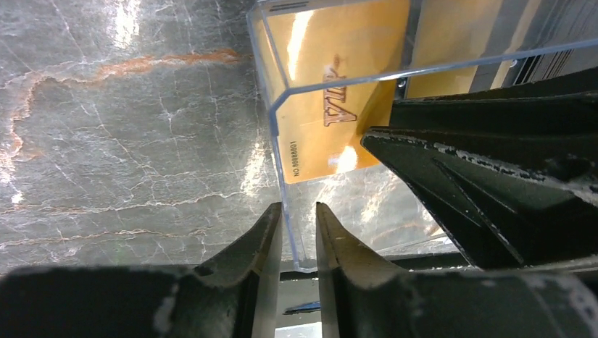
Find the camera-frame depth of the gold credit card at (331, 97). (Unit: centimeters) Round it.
I'd estimate 13 centimeters.

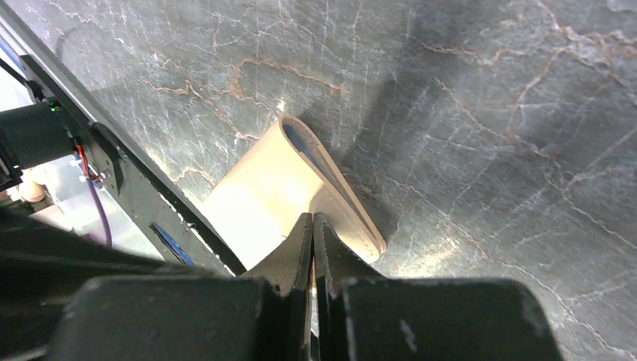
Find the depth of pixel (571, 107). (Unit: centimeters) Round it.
I'd estimate 9 centimeters.

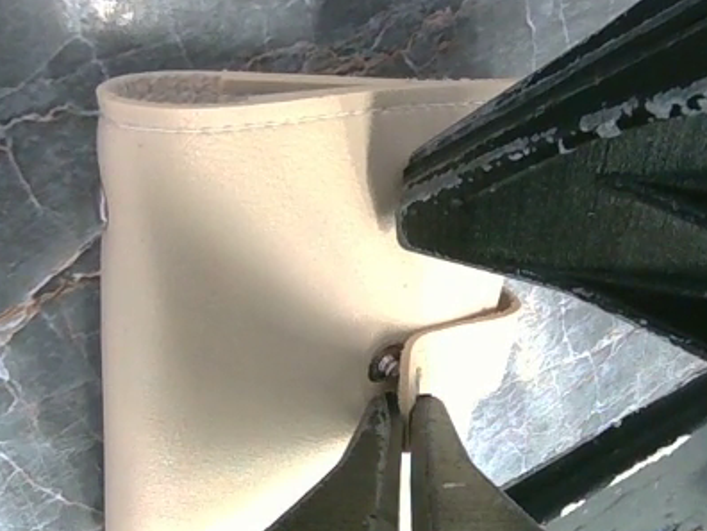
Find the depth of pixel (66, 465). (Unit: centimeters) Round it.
I'd estimate 14 centimeters.

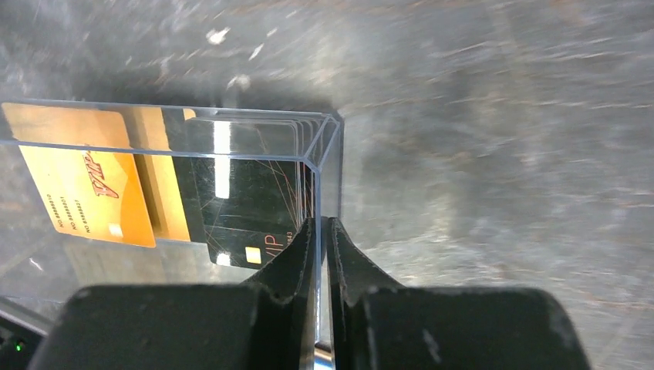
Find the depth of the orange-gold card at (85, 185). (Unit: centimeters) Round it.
I'd estimate 19 centimeters.

